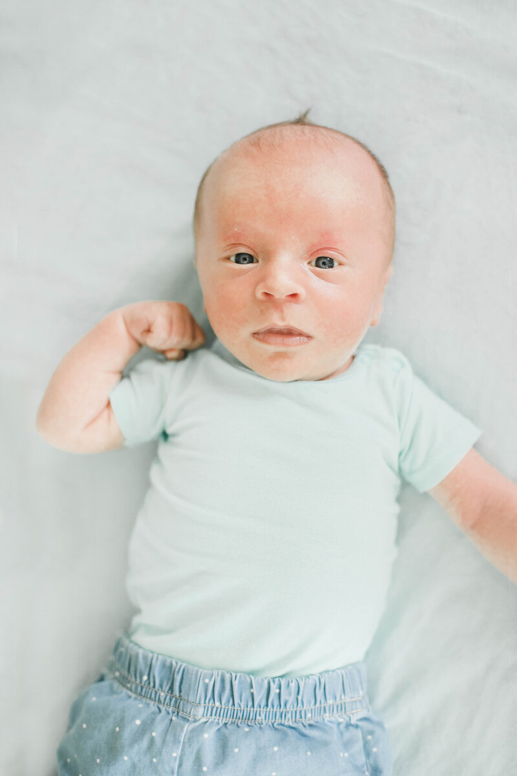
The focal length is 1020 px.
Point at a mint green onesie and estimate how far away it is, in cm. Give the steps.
Location: (273, 504)
Endpoints: (156, 650), (397, 352)
Size in the image = √((397 - 156)² + (650 - 352)²) = 383 px
Physical size ≈ 20.6 cm
Depth = focal length × physical size / size in the image = 1020 × 20.6 / 383 = 54.9 cm
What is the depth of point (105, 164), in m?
0.604
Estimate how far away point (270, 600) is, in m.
0.531
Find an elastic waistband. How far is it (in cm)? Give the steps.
Location: (237, 689)
Endpoints: (107, 668), (368, 703)
Size in the image = √((368 - 107)² + (703 - 668)²) = 263 px
Physical size ≈ 13.6 cm
Depth = focal length × physical size / size in the image = 1020 × 13.6 / 263 = 52.7 cm
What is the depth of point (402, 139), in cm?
59.0
